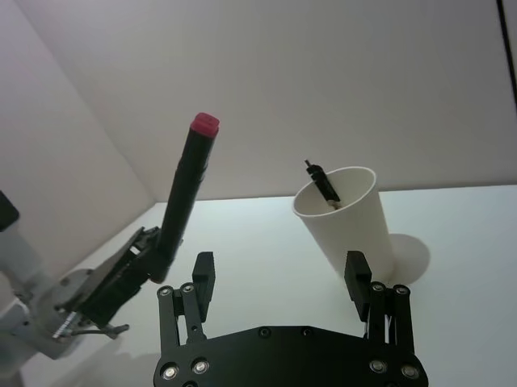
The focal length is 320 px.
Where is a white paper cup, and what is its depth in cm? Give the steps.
Pixel: (356, 226)
Endpoints: (313, 235), (385, 220)
Size in pixels = √((385 − 313)² + (235 − 220)²) = 74 px
Physical size ≈ 7.3 cm
Depth = focal length × physical size ÷ size in pixels = 320 × 7.3 ÷ 74 = 31.6 cm
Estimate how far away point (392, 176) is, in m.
0.472
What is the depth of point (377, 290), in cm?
14.5
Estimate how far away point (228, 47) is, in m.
0.505
